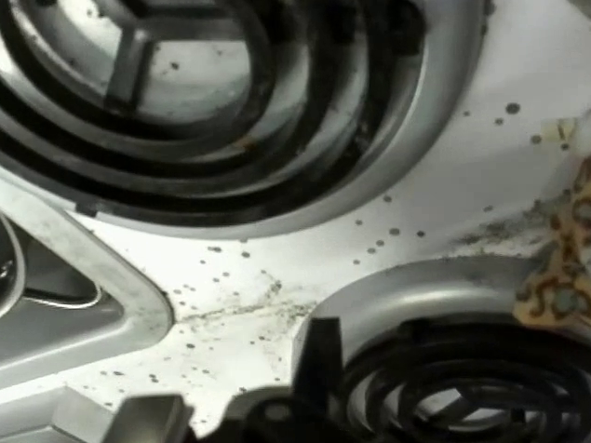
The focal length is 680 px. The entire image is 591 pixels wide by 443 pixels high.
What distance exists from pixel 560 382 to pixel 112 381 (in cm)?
17.3

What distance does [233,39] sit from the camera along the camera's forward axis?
143 millimetres

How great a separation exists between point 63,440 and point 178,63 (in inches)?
7.64

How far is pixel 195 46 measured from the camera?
0.497 ft

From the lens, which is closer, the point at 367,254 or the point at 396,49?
the point at 396,49

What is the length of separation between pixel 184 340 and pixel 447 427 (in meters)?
0.09

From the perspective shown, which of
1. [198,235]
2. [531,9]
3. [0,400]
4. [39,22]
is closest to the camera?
[531,9]

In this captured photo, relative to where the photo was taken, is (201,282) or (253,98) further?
(201,282)

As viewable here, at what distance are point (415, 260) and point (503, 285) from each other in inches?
1.12

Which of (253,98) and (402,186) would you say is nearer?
(253,98)

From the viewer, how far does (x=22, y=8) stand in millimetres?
152

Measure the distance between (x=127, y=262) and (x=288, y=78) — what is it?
0.09 meters

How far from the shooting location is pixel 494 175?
164mm

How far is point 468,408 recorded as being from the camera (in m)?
0.20

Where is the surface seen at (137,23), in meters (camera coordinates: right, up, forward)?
(-0.030, 0.039, 0.145)

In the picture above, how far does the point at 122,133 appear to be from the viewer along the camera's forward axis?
161mm

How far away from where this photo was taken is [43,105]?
16.2 centimetres

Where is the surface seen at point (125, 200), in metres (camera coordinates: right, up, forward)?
(-0.040, 0.005, 0.176)

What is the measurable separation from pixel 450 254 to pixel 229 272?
67mm

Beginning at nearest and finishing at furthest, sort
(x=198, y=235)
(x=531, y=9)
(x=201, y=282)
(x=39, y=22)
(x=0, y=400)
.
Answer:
(x=531, y=9), (x=39, y=22), (x=198, y=235), (x=201, y=282), (x=0, y=400)

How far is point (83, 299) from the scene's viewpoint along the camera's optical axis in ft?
0.76

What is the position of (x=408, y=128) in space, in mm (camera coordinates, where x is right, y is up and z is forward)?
(25, 20, 149)

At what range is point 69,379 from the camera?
0.28 m
